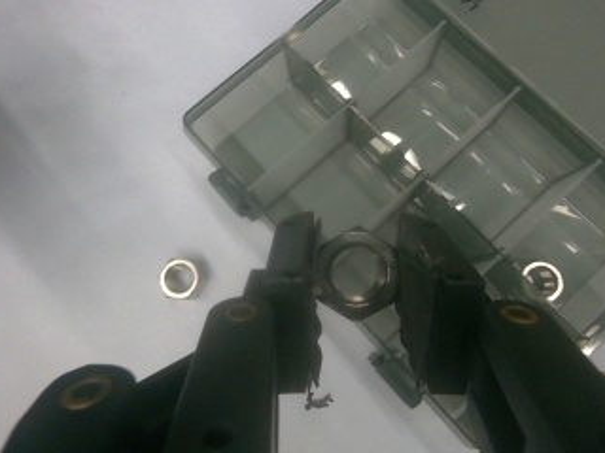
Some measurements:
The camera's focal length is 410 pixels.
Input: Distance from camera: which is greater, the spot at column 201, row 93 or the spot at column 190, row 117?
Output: It would be the spot at column 201, row 93.
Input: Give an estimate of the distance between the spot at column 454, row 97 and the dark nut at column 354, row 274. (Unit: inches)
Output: 7.0 inches
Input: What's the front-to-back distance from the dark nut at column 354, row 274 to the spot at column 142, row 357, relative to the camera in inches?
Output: By about 5.0 inches.
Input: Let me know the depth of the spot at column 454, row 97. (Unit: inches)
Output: Around 9.0 inches.
